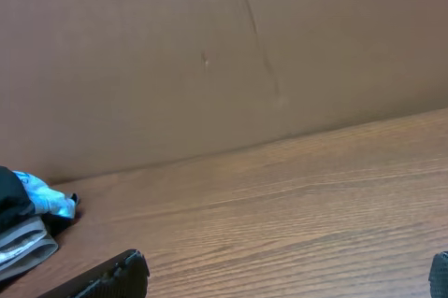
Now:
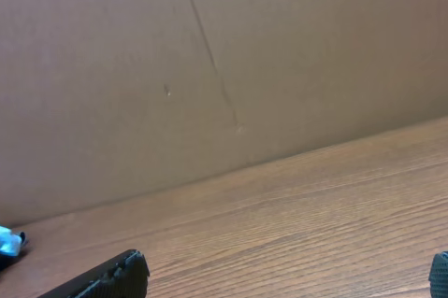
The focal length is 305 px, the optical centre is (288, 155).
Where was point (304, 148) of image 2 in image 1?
[349, 122]
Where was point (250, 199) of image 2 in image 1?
[293, 181]
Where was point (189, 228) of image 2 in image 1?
[233, 209]
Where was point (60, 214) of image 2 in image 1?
[104, 174]
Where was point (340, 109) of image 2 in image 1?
[394, 83]
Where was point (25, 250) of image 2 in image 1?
[79, 212]
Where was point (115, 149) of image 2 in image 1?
[153, 117]
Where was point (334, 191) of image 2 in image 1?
[384, 183]
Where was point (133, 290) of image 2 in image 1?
on the gripper
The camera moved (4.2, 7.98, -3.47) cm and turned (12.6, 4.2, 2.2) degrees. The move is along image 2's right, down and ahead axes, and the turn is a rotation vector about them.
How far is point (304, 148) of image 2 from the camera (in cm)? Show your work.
Match in image 1: (349, 122)
Lens distortion: small
Corrected for the turn = (349, 122) rotated by (-12.6, -4.2, -2.2) degrees = (326, 187)
Disparity in y = 187 - 148 = 39 px
Pixels from centre = 187 - 155 = 32 px
Depth = (focal length * move down - pixels from centre * move ahead) / disparity = (305 * 7.98 - 32 * (-3.47)) / 39 = (2433.9 - (-111.04)) / 39 = 2544.94 / 39 = 65.3 cm
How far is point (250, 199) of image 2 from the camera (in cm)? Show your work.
Match in image 1: (293, 181)
Lens distortion: small
Corrected for the turn = (293, 181) rotated by (-12.6, -4.2, -2.2) degrees = (273, 251)
Disparity in y = 251 - 199 = 52 px
Pixels from centre = 251 - 155 = 96 px
Depth = (focal length * move down - pixels from centre * move ahead) / disparity = (305 * 7.98 - 96 * (-3.47)) / 52 = (2433.9 - (-333.12)) / 52 = 2767.02 / 52 = 53.2 cm
